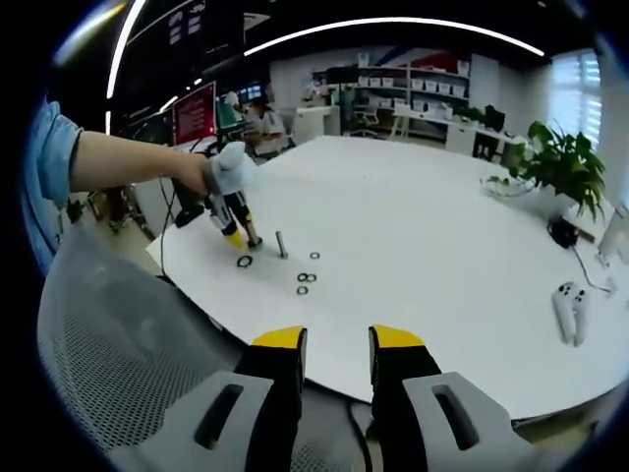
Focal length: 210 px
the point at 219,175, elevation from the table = 0.190 meters
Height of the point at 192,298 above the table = 0.000 meters
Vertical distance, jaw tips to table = 0.157 meters
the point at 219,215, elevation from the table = 0.116 meters
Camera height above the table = 0.281 meters
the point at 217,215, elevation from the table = 0.118 meters
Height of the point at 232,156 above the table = 0.216 meters
